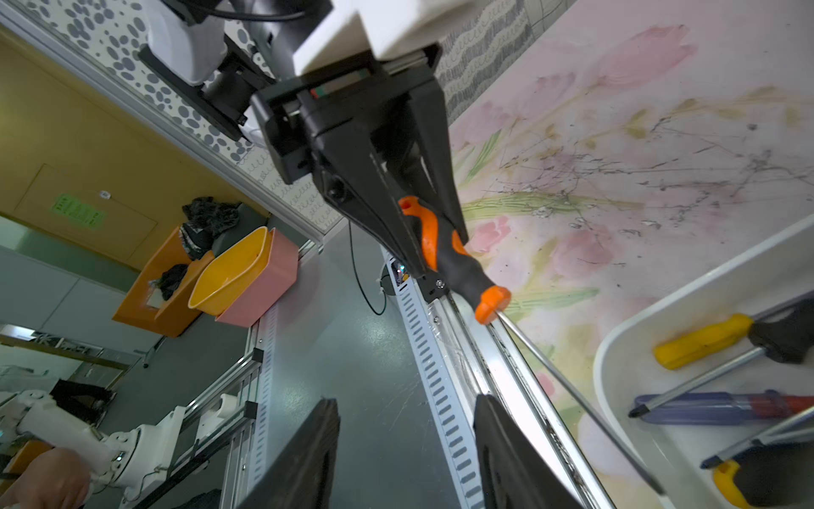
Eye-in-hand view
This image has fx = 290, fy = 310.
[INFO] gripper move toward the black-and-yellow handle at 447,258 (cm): right 2.1, up 2.2 and forward 6.0
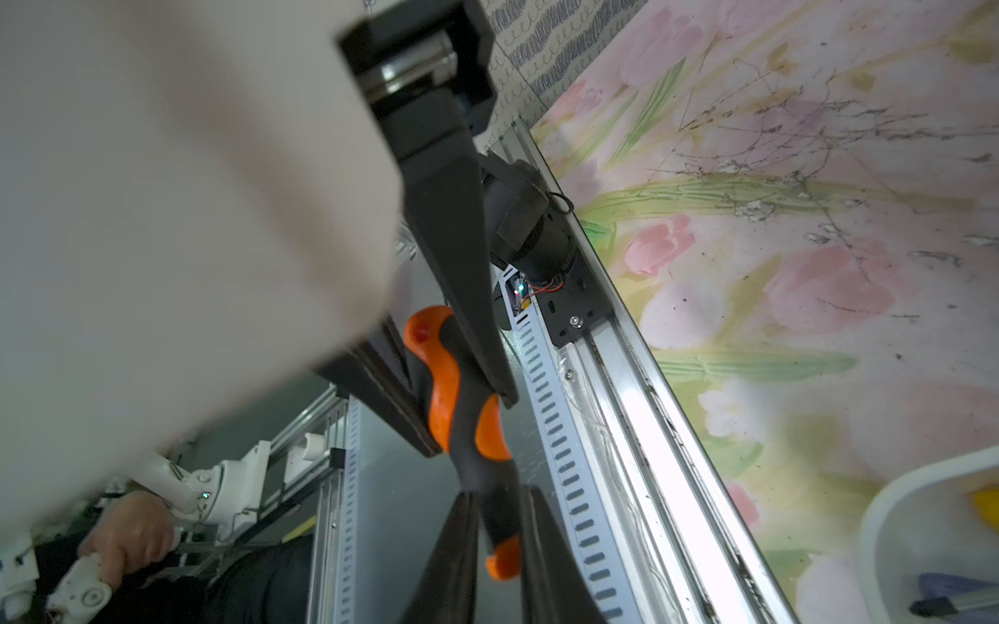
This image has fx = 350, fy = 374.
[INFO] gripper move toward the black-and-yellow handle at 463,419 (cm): left 1.0, up 1.2 and forward 1.7
